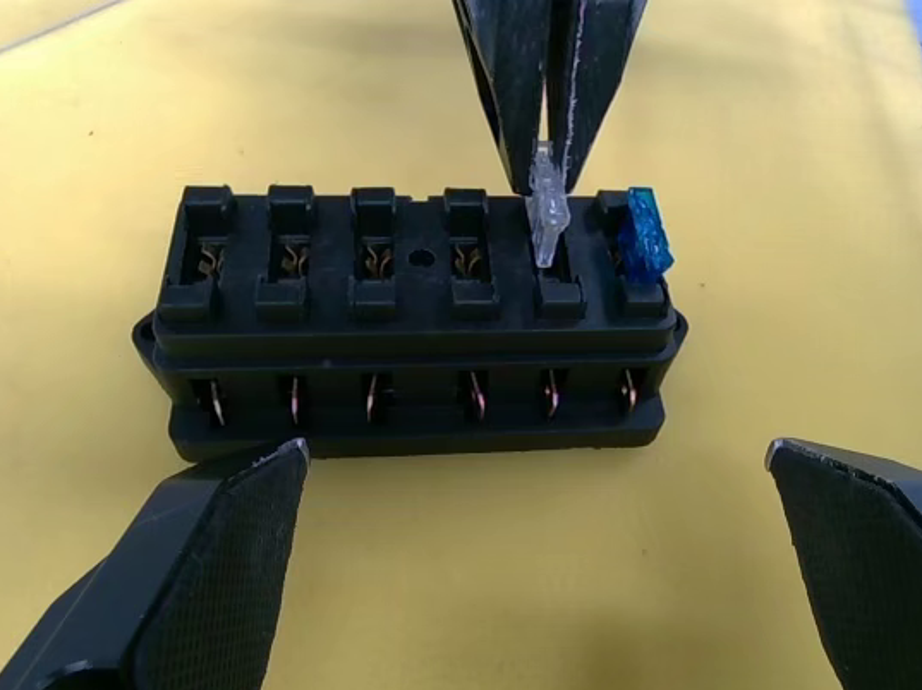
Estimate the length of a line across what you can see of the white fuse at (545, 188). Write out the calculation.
Physical size ≈ 1.9 cm
Endpoints: (538, 143), (555, 253)
Size in the image = √((555 - 538)² + (253 - 143)²) = 111 px
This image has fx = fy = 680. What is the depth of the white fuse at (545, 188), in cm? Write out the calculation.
Depth = focal length · physical size / size in the image = 680 · 1.9 / 111 = 11.6 cm
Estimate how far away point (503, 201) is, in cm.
13.4
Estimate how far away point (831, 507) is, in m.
0.085
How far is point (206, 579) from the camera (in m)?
0.067
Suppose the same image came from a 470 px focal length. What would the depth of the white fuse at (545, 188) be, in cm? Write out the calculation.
Depth = focal length · physical size / size in the image = 470 · 1.9 / 111 = 8.0 cm
